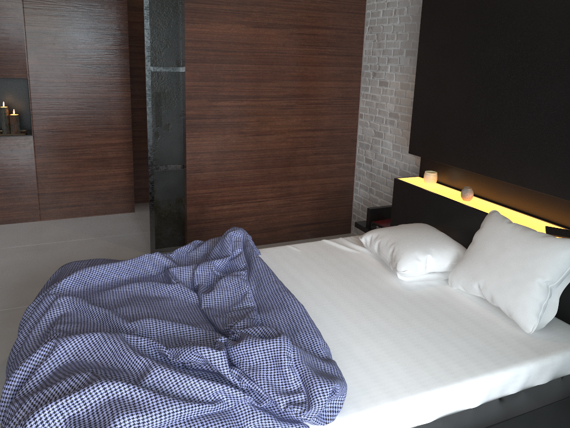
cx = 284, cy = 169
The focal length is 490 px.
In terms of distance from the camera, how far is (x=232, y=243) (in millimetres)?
2463

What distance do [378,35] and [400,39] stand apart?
0.30m

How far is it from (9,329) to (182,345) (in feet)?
5.71

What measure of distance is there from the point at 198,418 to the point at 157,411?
5.0 inches

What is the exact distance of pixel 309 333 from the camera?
5.91 feet

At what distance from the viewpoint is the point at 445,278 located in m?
2.57

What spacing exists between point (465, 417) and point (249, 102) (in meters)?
2.68

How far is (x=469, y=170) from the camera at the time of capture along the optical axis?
114 inches

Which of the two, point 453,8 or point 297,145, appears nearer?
point 453,8

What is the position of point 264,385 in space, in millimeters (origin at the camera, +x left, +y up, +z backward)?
(63, -662, -1513)

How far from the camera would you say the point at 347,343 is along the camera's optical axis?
1.99 metres

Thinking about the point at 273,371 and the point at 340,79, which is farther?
the point at 340,79

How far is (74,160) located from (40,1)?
54.8 inches

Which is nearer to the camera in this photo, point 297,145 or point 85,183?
point 297,145

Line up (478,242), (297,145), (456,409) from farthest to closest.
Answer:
(297,145)
(478,242)
(456,409)

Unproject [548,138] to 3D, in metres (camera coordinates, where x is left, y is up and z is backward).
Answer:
(-1.29, 0.15, -2.41)

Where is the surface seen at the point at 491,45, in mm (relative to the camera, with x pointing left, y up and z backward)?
(-1132, 684, -2699)

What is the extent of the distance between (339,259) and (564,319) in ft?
3.73

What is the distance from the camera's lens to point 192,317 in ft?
6.56

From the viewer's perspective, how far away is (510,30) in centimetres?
258

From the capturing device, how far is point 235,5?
11.9 feet

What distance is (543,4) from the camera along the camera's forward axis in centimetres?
239

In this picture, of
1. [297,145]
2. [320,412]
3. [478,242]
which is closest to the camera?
[320,412]
